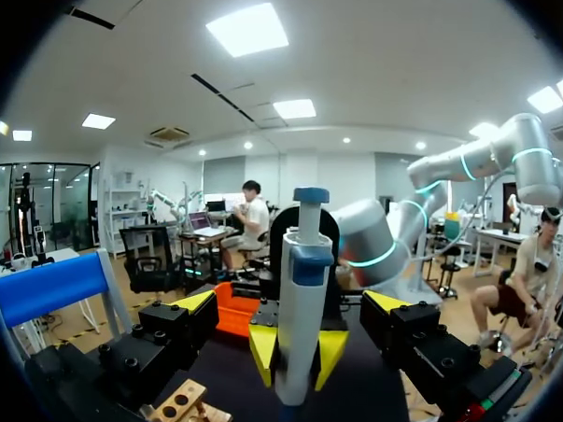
Let me know the depth of the point at (250, 140). -> 439.5 centimeters.
Let me know the depth of the point at (367, 350). -> 36.1 centimeters.
Let me know the depth of the point at (239, 315). -> 42.3 centimeters.
Let me know the depth of the point at (152, 122). -> 282.0 centimeters.
Let me know the depth of the point at (217, 136). -> 404.9 centimeters.
Let me know the depth of the point at (348, 350). -> 37.2 centimeters.
the depth at the point at (361, 274)? -> 33.2 centimeters.
